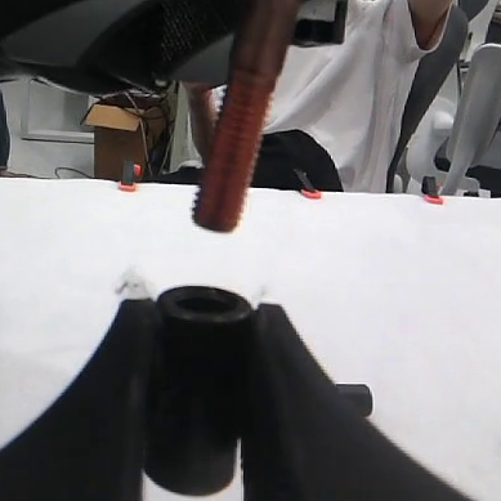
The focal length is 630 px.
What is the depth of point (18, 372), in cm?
35.6
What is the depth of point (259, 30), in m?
0.109
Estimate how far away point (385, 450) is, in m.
0.074
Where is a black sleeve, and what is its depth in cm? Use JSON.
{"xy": [200, 398], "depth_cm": 10.3}
